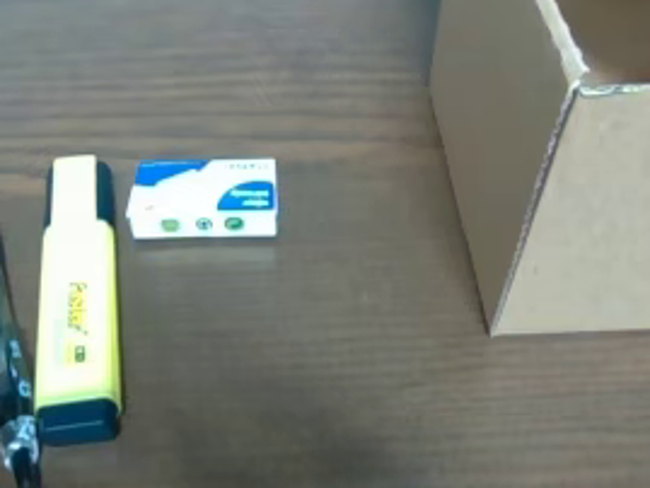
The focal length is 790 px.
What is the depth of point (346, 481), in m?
0.23
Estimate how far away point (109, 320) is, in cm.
24.8
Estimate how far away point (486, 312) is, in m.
0.26
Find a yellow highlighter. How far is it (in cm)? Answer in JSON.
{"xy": [76, 310], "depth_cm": 24.9}
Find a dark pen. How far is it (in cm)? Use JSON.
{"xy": [18, 445], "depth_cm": 22.5}
